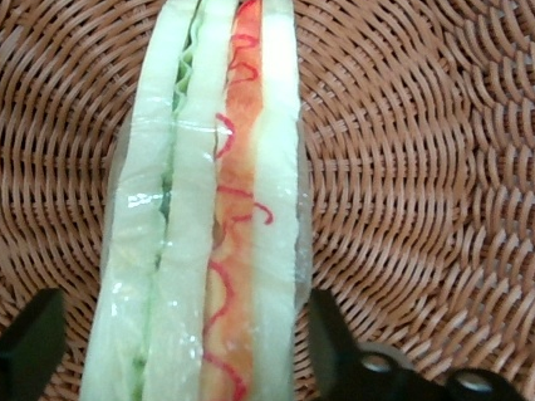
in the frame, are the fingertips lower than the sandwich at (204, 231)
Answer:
Yes.
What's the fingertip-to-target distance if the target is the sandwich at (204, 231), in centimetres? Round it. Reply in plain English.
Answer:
The sandwich at (204, 231) is located 5 centimetres from the end effector's fingertips.
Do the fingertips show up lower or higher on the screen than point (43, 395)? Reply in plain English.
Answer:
In the photo, the fingertips appear higher than point (43, 395).
